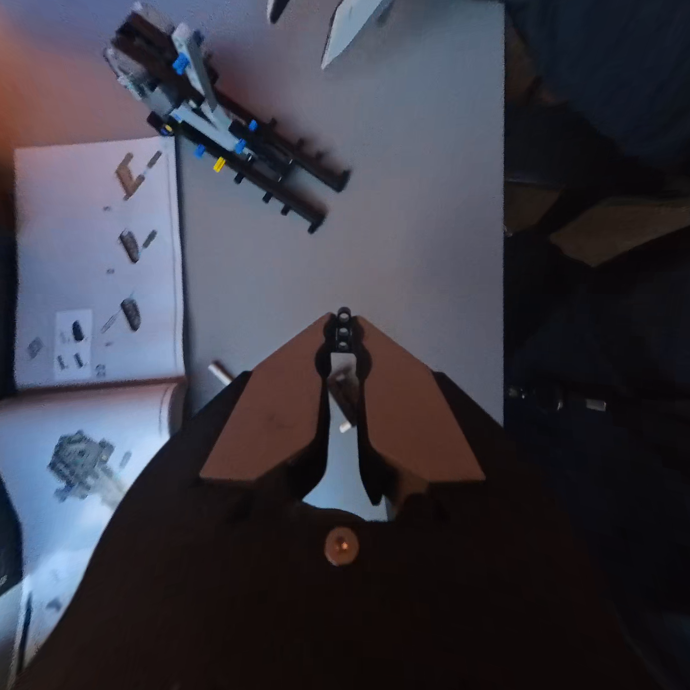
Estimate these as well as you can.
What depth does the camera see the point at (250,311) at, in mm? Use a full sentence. Looking through the camera, the point at (250,311) is about 228 millimetres away.
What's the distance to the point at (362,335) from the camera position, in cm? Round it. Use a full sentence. In this image, the depth of the point at (362,335) is roughly 12 centimetres.
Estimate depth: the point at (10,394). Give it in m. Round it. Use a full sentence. Measured from the camera, the point at (10,394) is 0.21 metres away.
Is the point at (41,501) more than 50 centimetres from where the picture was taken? no
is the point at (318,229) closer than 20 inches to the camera yes
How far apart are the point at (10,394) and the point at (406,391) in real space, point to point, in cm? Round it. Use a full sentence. Between the point at (10,394) and the point at (406,391), the distance is 30 centimetres.
